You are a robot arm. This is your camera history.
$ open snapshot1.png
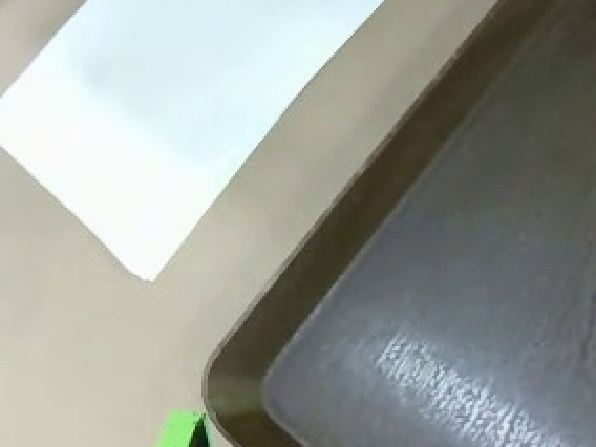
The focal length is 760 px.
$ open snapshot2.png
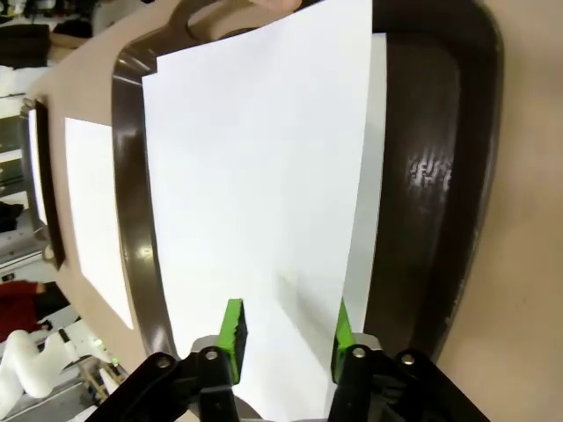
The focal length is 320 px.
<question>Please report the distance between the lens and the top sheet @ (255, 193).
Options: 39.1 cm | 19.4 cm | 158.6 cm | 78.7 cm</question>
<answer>19.4 cm</answer>
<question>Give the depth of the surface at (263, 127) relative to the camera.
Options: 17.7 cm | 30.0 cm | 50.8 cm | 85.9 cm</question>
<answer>17.7 cm</answer>
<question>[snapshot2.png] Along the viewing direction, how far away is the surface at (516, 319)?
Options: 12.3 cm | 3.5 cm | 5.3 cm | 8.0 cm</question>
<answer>12.3 cm</answer>
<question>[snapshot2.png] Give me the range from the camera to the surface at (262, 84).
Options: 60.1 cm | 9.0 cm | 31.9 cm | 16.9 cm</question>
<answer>16.9 cm</answer>
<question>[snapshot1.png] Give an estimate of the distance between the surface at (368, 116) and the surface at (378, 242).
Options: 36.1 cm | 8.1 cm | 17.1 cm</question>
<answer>8.1 cm</answer>
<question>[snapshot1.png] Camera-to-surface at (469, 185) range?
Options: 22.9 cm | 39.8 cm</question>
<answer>39.8 cm</answer>
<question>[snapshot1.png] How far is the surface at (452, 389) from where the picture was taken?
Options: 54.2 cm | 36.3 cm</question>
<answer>36.3 cm</answer>
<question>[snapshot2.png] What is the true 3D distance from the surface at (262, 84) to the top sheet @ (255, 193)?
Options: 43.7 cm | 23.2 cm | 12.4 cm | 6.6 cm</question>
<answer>6.6 cm</answer>
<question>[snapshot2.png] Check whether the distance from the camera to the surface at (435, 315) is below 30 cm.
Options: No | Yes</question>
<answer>Yes</answer>
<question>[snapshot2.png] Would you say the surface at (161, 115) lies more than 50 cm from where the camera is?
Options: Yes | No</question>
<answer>No</answer>
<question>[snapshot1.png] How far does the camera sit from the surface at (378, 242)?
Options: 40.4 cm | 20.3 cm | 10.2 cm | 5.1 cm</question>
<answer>40.4 cm</answer>
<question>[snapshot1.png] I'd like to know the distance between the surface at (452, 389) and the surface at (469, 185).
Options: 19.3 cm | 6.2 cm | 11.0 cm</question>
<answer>11.0 cm</answer>
